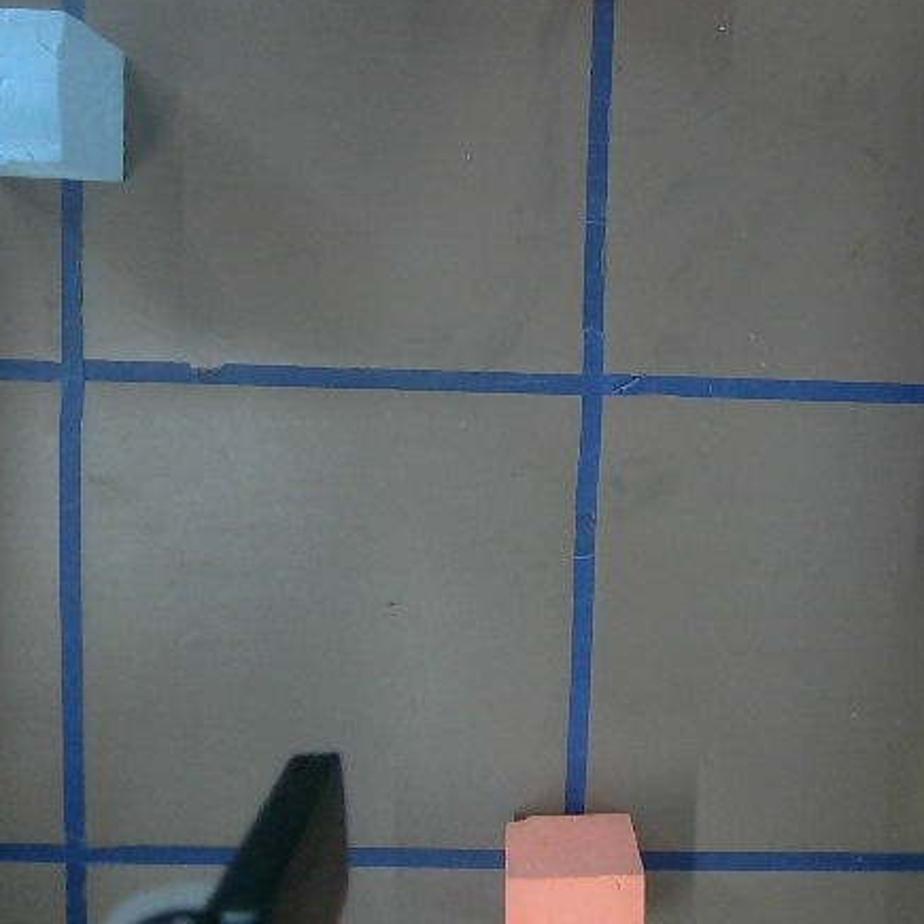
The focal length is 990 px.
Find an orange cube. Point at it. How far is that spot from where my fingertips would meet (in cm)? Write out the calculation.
Where the fingertips would meet: at (637, 770), depth ≈ 16.0 cm
Orange cube: at (572, 869), depth ≈ 44.2 cm
Ahead = object depth - fingertip depth = 44.2 - 16.0 = 28.2 cm
Right of the fingertips ≈ -0.9 cm
Down from the fingertips ≈ 14.6 cm
Total distance = √(ahead² + right² + down²) = √(28.2² + (-0.9)² + 14.6²) = 31.8 cm
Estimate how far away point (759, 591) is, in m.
0.488
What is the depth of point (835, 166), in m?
0.470
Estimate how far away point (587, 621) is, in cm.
48.6
